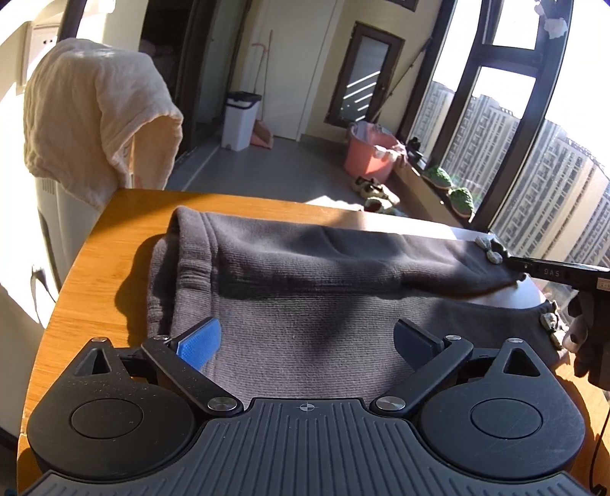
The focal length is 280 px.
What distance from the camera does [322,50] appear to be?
1.839 m

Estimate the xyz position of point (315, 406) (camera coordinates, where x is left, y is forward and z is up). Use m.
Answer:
(-0.002, 0.060, -0.036)

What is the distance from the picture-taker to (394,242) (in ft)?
0.991

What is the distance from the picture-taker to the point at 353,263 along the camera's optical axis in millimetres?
221

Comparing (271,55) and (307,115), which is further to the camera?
(307,115)

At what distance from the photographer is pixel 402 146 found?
1954 millimetres

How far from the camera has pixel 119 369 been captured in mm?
67

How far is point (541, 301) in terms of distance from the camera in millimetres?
325

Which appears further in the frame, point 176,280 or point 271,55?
point 271,55

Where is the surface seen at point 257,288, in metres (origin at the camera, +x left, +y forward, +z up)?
(0.033, 0.189, -0.024)

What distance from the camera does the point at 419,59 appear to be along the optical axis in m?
1.873

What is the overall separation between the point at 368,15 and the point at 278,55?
82.8cm

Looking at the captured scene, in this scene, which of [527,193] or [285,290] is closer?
[285,290]

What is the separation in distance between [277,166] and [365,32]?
1.390 m

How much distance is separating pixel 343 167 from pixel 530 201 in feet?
4.445

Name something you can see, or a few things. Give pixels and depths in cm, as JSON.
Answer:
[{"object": "cream towel", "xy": [95, 114], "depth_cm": 18.2}, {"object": "wooden table", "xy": [114, 229], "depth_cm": 21.9}]

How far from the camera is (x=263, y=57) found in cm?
181.4

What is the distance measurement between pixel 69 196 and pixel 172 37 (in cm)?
177.1
